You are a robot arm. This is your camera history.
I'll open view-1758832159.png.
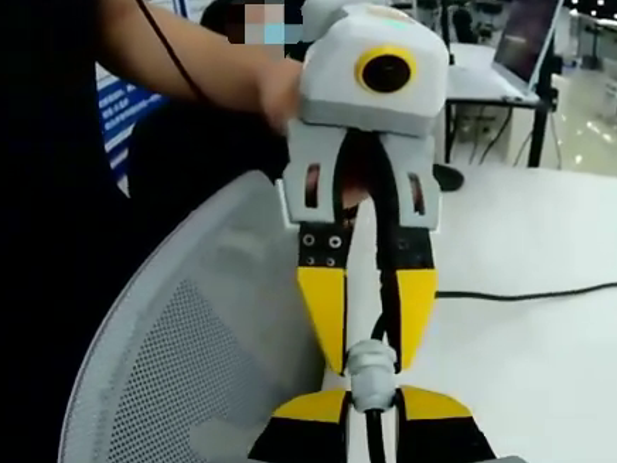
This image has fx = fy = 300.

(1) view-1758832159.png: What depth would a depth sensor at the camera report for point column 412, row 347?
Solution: I'd say 122 mm.
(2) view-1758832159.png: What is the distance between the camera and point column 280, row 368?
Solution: That's 275 mm.
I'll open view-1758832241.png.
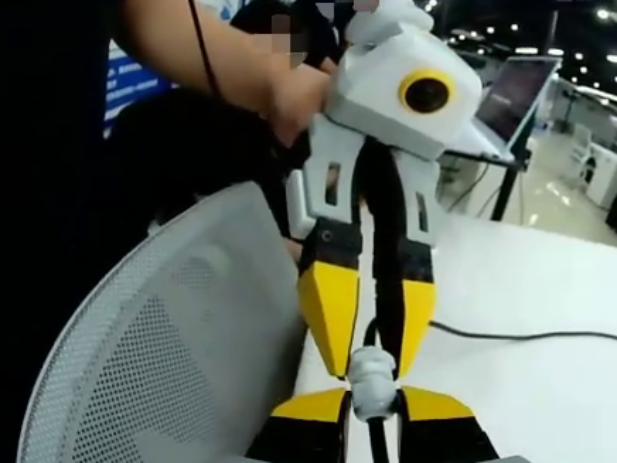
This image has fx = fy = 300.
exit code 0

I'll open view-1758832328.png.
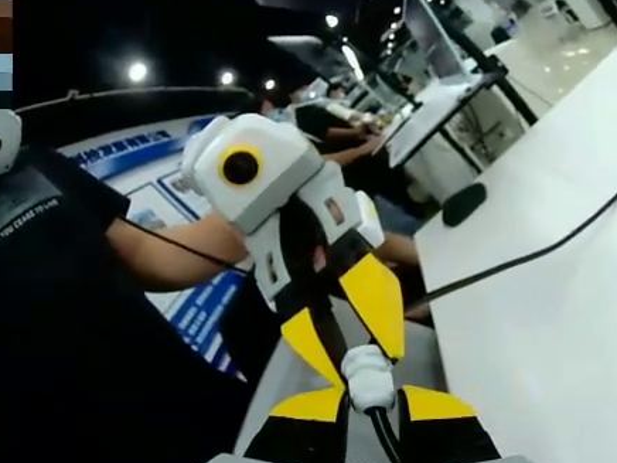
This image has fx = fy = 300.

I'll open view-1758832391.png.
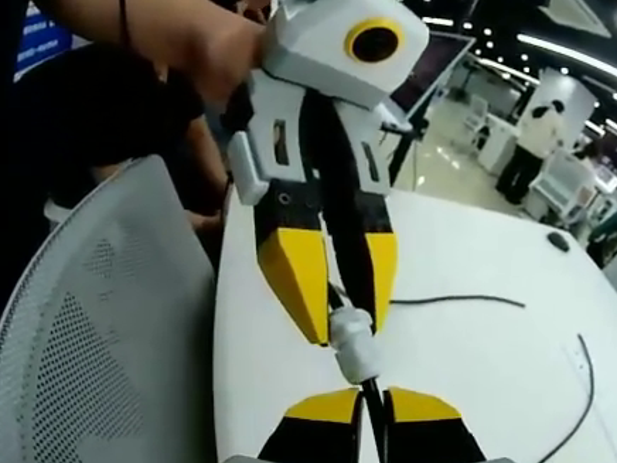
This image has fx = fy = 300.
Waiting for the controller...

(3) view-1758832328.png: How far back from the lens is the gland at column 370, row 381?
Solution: That's 106 mm.
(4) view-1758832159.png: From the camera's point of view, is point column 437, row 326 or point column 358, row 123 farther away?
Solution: Probably point column 437, row 326.
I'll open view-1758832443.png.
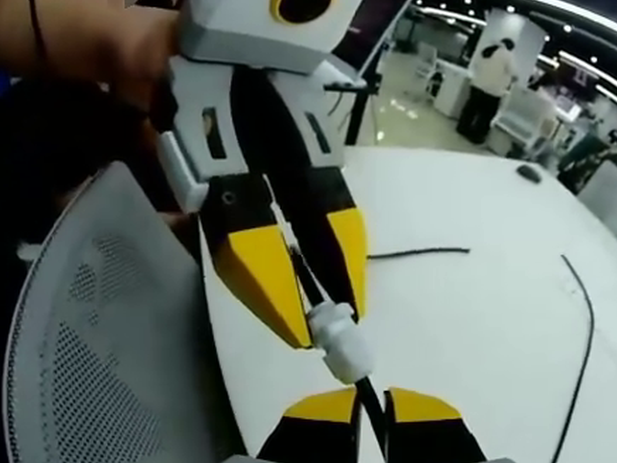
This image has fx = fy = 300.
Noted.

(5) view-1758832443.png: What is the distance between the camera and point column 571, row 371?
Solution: About 273 mm from the camera.
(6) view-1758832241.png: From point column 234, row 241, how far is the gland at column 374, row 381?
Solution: That's roughly 214 mm.
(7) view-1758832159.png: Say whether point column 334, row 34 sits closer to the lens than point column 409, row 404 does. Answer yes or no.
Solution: No
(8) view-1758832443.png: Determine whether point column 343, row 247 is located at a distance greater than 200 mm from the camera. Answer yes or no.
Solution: No
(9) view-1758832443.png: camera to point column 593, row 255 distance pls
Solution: Approximately 516 mm.
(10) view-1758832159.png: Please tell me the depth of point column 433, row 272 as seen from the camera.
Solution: The camera is 133 mm from point column 433, row 272.
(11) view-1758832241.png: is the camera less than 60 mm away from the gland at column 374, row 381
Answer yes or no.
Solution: No
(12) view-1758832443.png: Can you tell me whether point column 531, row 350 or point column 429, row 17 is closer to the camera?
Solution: It's point column 531, row 350.
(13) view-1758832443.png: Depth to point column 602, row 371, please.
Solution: The camera is 265 mm from point column 602, row 371.
